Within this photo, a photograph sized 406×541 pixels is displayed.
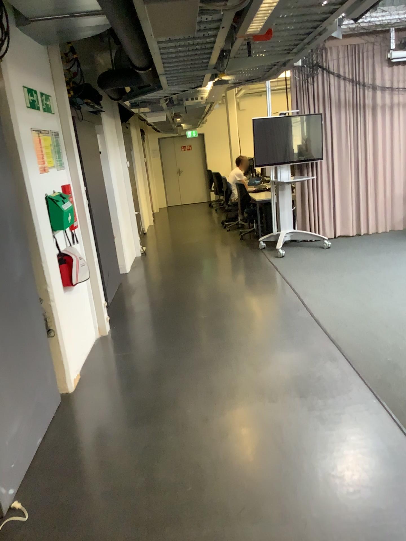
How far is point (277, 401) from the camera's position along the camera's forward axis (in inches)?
110

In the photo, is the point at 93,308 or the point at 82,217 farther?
the point at 93,308

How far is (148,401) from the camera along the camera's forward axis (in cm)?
297

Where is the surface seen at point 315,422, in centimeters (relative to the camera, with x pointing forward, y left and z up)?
(256, -64, -90)

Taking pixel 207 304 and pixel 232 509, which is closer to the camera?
pixel 232 509

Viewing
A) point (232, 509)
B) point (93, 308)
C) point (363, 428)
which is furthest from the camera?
point (93, 308)

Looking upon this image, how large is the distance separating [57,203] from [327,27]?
2107 mm

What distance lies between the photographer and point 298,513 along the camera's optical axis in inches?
76.6

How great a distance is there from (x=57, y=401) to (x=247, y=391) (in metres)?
1.28

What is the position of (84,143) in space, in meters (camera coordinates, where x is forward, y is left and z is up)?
(4.53, 1.19, 1.22)

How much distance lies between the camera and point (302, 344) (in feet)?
11.7

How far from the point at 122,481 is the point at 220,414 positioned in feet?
2.36

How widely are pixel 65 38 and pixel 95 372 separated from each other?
252 centimetres

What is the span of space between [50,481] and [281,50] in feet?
9.48

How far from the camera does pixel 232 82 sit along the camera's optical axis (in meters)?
3.91

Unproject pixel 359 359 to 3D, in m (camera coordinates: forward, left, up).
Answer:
(3.20, -1.12, -0.68)

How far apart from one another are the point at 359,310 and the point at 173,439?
228 centimetres

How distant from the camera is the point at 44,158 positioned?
10.5ft

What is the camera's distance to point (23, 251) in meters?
2.64

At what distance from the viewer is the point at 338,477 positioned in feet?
6.98

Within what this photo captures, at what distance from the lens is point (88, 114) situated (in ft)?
15.4

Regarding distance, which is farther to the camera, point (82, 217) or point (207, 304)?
point (207, 304)

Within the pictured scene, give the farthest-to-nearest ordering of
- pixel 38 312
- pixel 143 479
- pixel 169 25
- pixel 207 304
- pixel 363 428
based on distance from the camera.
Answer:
pixel 207 304, pixel 38 312, pixel 363 428, pixel 143 479, pixel 169 25
